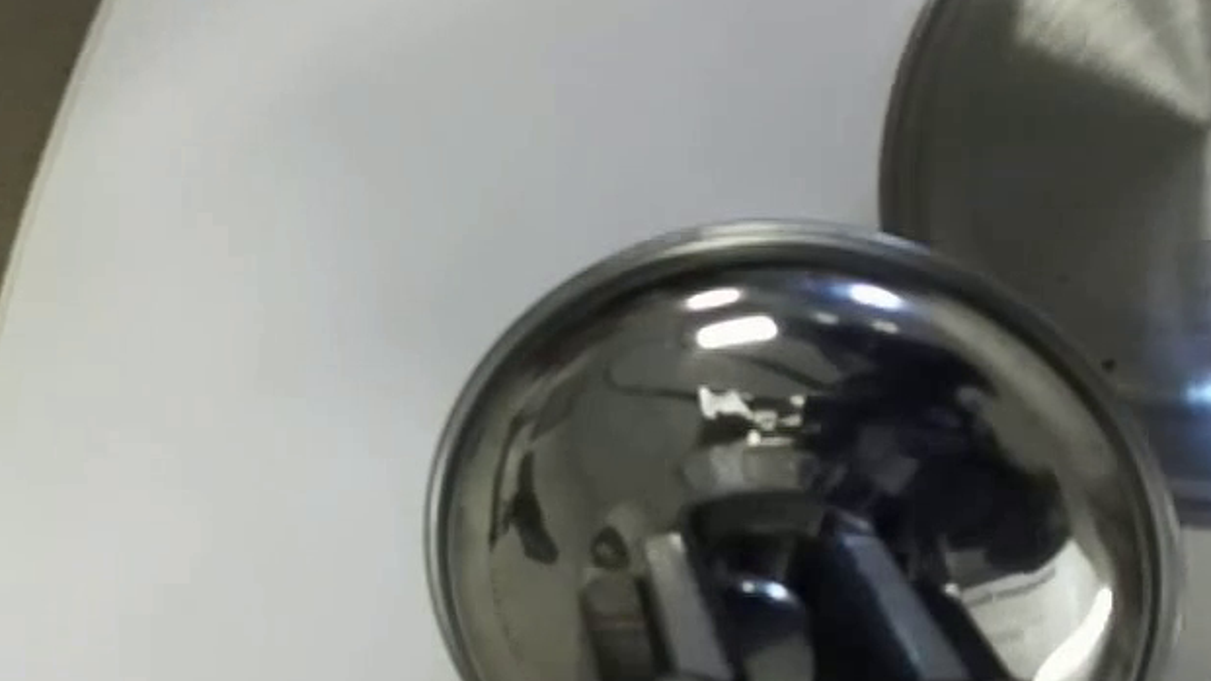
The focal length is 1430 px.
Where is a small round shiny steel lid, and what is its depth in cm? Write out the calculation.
Pixel: (775, 354)
Edge pixels: (433, 479), (1159, 477)
Apparent size = √((1159 − 433)² + (479 − 477)²) = 726 px
Real size ≈ 9.3 cm
Distance = focal length × real size / apparent size = 1430 × 9.3 / 726 = 18.3 cm
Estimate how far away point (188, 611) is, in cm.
30.0
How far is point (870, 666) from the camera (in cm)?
14.4
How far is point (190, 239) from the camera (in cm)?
27.0
